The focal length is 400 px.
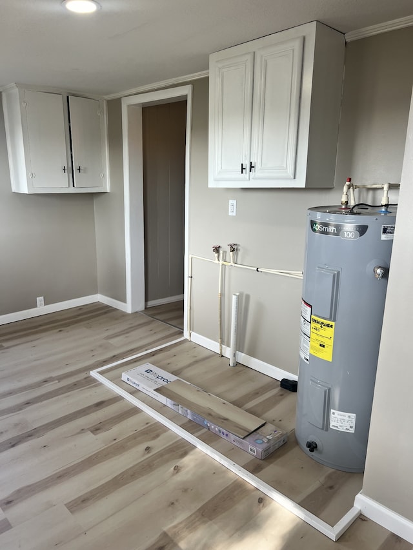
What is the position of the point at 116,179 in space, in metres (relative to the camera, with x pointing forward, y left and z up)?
(4.42, 0.99, 1.05)

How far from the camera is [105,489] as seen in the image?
2.03 metres

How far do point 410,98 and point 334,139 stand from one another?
463 mm

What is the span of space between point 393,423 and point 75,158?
3736mm

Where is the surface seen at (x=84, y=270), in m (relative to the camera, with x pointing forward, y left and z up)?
(4.82, 1.46, 0.05)

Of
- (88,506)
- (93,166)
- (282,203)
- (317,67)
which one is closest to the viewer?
(88,506)

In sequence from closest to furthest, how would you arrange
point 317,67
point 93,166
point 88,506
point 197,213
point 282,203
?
point 88,506 < point 317,67 < point 282,203 < point 197,213 < point 93,166

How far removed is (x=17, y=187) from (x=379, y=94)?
10.9 ft

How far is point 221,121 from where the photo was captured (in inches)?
111

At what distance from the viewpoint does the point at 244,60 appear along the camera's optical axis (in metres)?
2.58

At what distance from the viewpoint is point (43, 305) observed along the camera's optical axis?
4492 mm

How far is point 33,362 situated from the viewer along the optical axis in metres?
3.39

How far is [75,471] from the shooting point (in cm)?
215

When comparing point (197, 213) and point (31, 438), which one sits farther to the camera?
point (197, 213)

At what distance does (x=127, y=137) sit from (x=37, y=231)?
1402 millimetres

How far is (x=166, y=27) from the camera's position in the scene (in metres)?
2.30

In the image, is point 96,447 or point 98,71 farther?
point 98,71

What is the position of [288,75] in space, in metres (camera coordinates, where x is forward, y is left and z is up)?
(2.38, -0.49, 1.18)

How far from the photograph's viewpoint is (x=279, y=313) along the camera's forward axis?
3.06 meters

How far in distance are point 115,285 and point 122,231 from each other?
2.25 feet

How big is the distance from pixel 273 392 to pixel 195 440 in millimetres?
810

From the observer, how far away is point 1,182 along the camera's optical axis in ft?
13.1

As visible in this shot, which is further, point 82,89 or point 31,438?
point 82,89
